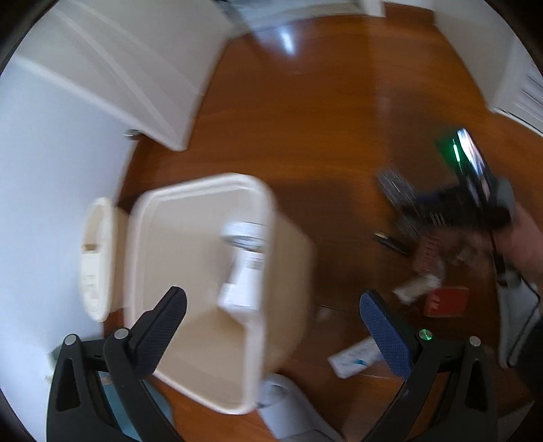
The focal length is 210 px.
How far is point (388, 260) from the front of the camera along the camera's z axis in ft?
1.23

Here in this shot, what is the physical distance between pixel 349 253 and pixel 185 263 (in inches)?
12.36

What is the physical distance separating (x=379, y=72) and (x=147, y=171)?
3.104 feet

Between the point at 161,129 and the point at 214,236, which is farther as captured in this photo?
the point at 161,129

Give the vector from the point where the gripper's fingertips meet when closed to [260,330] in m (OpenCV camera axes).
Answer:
(-0.010, 0.056, 0.047)

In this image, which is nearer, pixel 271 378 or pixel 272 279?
pixel 272 279

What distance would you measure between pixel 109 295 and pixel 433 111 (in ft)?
3.25

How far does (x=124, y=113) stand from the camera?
407 mm

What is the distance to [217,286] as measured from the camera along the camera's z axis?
406mm

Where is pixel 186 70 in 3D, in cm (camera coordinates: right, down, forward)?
(-33.3, -62.8, 58.9)

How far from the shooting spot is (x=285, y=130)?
52.2 centimetres

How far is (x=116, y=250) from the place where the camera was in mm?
425

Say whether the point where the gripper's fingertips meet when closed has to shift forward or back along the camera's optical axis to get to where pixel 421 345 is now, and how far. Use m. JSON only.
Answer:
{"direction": "back", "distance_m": 0.073}

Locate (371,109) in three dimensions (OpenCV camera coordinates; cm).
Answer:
(25.9, -31.6, 43.7)

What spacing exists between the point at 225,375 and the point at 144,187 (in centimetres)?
78.9

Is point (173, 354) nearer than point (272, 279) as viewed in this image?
No

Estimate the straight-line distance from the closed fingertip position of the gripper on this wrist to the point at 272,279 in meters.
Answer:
0.07

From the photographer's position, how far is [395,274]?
36.3 centimetres

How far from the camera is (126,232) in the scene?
47.7 centimetres

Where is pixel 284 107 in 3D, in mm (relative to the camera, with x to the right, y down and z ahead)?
(36, -361, 540)

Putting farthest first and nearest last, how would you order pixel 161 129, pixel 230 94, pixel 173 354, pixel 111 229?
pixel 230 94, pixel 161 129, pixel 111 229, pixel 173 354

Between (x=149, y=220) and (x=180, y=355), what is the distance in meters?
0.21

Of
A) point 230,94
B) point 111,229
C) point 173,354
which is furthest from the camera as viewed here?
point 230,94

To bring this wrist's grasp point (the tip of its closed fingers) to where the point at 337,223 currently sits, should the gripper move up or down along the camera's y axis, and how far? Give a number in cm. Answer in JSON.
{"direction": "up", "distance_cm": 5.0}

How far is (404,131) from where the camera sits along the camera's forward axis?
39.6cm

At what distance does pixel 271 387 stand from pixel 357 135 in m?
0.62

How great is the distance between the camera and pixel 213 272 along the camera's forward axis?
15.62 inches
